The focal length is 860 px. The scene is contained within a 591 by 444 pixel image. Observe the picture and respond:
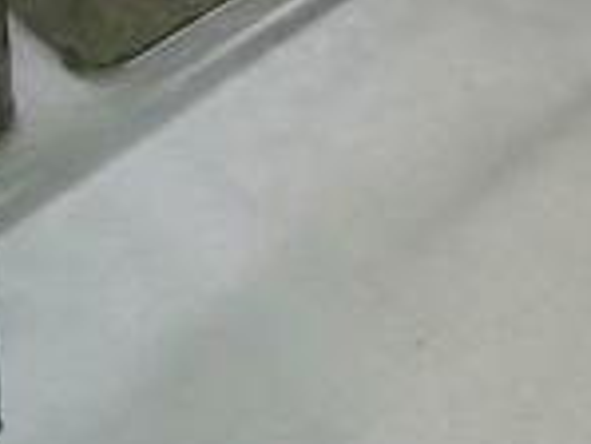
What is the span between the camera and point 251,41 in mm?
259

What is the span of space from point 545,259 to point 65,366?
128 mm

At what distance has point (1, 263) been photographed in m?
0.20

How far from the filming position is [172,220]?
0.712ft

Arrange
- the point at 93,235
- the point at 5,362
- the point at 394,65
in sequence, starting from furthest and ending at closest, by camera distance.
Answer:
the point at 394,65
the point at 93,235
the point at 5,362

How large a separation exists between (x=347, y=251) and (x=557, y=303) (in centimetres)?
5.6

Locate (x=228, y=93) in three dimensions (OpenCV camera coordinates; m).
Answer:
(-0.019, -0.037, 0.245)

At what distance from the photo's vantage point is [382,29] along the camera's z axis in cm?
27.3

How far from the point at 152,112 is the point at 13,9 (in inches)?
1.99

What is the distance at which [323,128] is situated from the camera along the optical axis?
9.64 inches

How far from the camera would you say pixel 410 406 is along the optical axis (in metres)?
0.20

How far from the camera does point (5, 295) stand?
19.7 cm

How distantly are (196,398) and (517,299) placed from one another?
0.09 meters

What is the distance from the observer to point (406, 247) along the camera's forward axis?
227 millimetres

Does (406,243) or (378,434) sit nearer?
(378,434)

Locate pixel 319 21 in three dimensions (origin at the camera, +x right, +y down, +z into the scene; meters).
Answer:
(0.007, -0.062, 0.269)

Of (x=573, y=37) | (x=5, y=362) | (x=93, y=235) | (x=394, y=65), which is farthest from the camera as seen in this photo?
(x=573, y=37)

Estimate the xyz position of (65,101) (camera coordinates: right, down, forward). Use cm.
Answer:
(-6.3, -3.3, 23.2)

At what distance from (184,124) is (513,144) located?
0.315 ft

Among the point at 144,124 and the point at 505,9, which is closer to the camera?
the point at 144,124

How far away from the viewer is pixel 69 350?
0.630 ft

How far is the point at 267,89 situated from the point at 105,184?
0.06m
